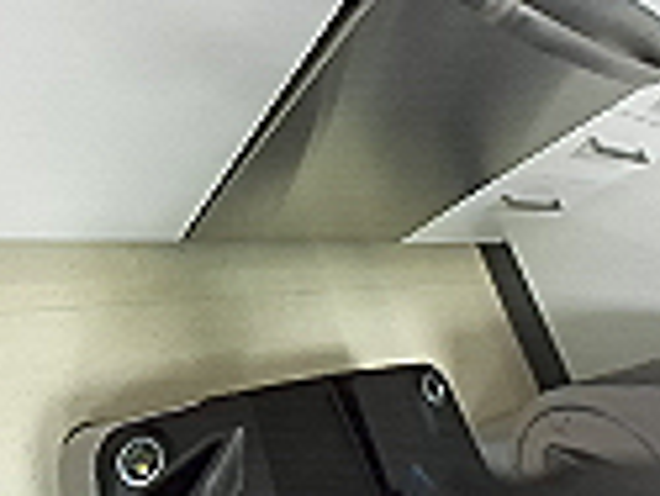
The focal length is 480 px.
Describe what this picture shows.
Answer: A tilted view of white cabinet fronts and a metallic appliance-like panel above a pale floor, with dark gripper hardware at the bottom.
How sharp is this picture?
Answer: It is blurry and low in resolution, with soft edges throughout.
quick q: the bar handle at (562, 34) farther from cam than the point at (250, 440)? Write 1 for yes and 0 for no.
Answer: 0
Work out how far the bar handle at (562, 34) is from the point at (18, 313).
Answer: 92.9 centimeters.
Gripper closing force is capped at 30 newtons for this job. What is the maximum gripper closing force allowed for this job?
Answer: 30 newtons
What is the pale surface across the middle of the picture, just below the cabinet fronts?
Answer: The floor
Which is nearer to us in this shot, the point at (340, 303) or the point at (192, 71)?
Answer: The point at (192, 71).
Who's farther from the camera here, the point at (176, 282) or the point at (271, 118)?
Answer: The point at (176, 282).
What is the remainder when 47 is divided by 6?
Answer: 5
